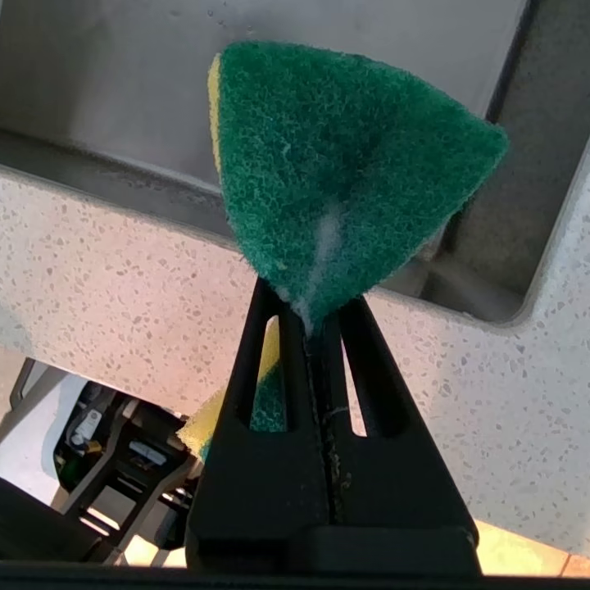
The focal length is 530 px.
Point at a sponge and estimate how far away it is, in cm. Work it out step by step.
Pixel: (338, 163)
Endpoints: (231, 227), (412, 75)
Apparent span = sqrt((412 - 231)**2 + (227 - 75)**2) = 236 px
Physical span ~ 4.6 cm
Depth = focal length * physical span / apparent span = 530 * 4.6 / 236 = 10.3 cm
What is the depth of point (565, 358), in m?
0.265
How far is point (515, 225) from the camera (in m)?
0.319
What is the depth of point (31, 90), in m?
0.508
